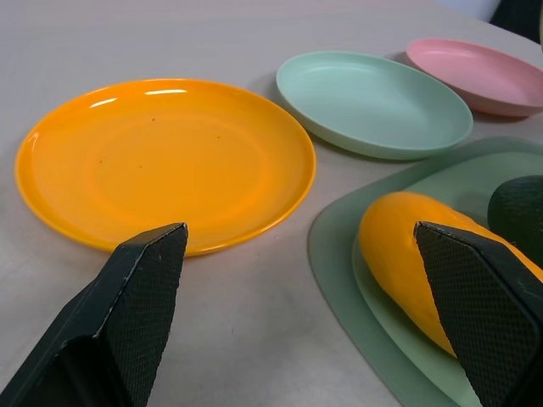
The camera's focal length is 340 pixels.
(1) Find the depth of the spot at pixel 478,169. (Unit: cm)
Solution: From where the picture was taken, the spot at pixel 478,169 is about 28.8 centimetres away.
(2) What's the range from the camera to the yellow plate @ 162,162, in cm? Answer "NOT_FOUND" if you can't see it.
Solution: Looking through the camera, the yellow plate @ 162,162 is about 24.3 centimetres away.
